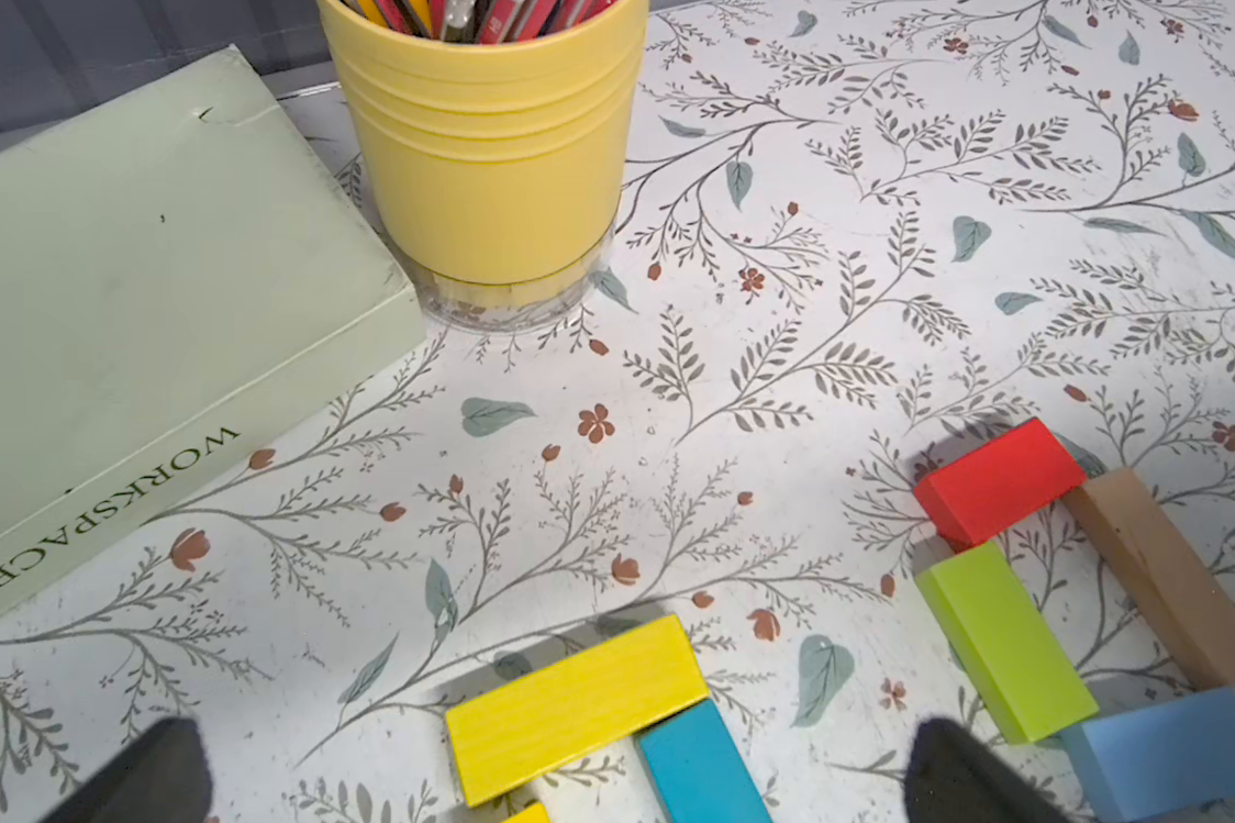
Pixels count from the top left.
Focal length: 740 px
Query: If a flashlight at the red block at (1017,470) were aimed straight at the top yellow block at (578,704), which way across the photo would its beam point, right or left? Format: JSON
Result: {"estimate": "left"}
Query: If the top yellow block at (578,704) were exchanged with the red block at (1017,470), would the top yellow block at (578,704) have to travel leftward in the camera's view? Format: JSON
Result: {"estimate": "no"}
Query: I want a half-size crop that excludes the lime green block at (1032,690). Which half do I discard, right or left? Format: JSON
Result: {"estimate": "right"}
